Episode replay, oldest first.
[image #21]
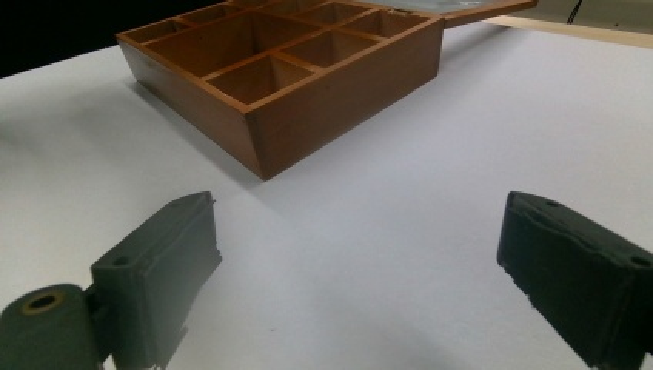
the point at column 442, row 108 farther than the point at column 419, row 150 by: 3.4 centimetres
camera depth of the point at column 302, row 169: 22.3 centimetres
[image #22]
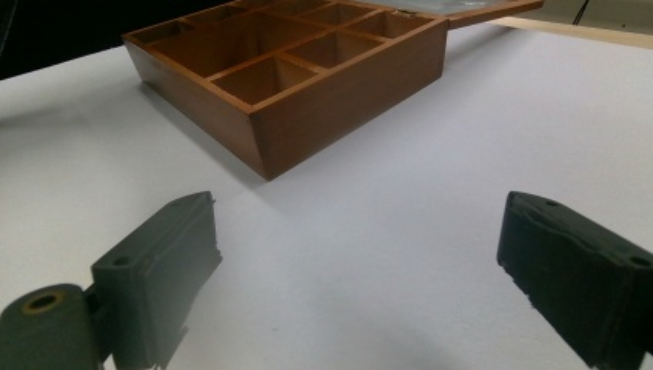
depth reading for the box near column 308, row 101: 20.8 centimetres
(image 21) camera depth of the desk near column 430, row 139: 23.1 centimetres
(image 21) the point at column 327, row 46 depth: 28.2 centimetres
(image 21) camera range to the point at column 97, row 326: 6.0 centimetres
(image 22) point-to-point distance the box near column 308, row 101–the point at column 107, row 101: 26.3 centimetres
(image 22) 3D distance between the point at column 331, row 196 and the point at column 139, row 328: 14.5 centimetres
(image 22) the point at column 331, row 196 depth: 20.1 centimetres
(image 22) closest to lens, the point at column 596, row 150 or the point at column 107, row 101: the point at column 596, row 150
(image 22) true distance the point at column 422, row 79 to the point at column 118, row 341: 27.7 centimetres
